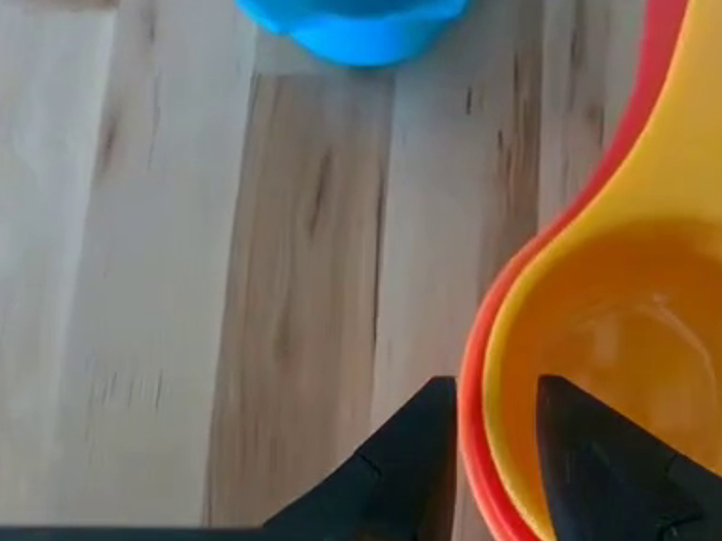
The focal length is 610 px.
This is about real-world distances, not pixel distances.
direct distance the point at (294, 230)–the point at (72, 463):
8.9 cm
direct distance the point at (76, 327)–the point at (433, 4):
13.4 cm
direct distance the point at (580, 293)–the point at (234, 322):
9.9 cm
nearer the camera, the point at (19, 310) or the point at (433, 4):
the point at (433, 4)
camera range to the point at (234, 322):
17.9 cm
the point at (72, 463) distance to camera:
17.8 cm
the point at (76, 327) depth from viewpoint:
18.6 cm
